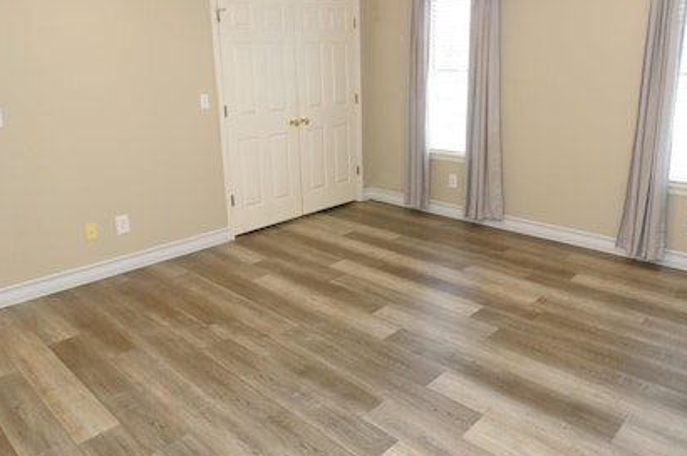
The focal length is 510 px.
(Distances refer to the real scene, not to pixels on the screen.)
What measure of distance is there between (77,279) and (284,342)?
180 centimetres

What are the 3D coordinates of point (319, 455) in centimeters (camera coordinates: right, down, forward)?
(-9, 91, 219)

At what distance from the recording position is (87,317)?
11.2 feet

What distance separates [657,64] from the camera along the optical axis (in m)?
3.34

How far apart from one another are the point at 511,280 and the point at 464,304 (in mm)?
518

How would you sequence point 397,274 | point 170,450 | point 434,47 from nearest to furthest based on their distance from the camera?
point 170,450 → point 397,274 → point 434,47

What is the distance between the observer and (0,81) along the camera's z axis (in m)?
3.27

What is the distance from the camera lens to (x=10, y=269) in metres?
3.58

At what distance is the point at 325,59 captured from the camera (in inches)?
196

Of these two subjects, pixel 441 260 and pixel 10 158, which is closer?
pixel 10 158

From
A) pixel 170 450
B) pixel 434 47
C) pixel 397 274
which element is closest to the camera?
pixel 170 450

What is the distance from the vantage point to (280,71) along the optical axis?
4647mm

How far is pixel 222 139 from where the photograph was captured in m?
4.41

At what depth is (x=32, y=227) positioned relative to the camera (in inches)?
142

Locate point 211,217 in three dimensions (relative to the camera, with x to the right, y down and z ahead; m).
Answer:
(-1.12, -0.11, 4.51)

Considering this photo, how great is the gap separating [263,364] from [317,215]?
262cm

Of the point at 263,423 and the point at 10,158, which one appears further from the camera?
the point at 10,158

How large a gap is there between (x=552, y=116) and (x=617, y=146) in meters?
0.57

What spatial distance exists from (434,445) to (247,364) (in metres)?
1.10

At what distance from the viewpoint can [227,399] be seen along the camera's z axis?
8.41ft

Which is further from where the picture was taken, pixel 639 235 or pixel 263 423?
pixel 639 235

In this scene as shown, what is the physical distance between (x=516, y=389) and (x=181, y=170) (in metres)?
3.04

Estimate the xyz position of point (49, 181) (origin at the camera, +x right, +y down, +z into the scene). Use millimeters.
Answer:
(-1968, -328, 3600)
